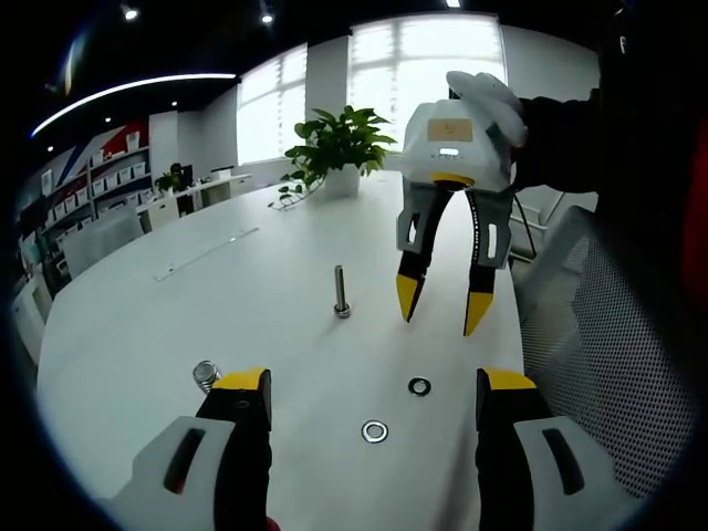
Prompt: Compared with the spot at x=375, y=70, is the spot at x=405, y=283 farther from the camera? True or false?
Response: False

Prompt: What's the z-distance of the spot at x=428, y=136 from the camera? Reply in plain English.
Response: Close to 0.11 m.

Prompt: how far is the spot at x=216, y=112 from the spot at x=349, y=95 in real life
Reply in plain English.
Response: 3.34 m

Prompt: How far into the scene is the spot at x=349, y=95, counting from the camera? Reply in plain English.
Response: The camera is 2.40 m from the spot at x=349, y=95.

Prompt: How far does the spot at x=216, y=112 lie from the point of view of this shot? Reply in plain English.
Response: 3.35 m from the camera.

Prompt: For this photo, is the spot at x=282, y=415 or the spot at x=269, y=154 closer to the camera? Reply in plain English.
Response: The spot at x=282, y=415 is closest.

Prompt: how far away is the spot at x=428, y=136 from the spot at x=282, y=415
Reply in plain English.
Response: Roughly 0.22 m.

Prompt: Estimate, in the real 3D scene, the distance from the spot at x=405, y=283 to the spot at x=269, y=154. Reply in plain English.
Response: I'd say 4.06 m.

